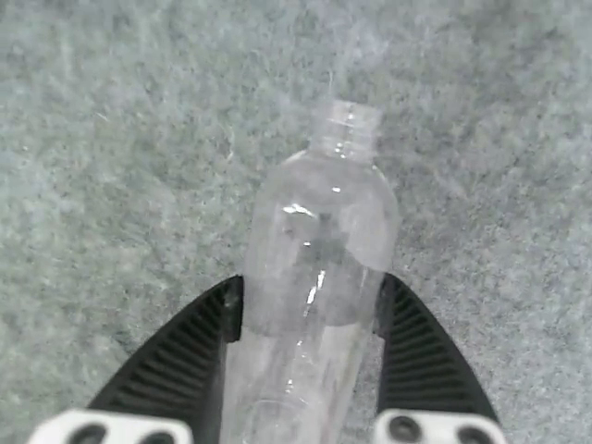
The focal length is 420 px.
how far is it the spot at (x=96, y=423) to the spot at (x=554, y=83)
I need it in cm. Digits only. 16.3
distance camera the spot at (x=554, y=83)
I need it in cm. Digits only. 14.3
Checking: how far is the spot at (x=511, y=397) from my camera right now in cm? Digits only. 17.8
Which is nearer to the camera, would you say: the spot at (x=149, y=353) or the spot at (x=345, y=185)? spot at (x=149, y=353)
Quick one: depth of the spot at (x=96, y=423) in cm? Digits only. 7.2
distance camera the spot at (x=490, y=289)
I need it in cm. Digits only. 16.3
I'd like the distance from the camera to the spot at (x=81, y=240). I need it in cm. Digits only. 13.9
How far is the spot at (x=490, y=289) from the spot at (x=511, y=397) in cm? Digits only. 5.3
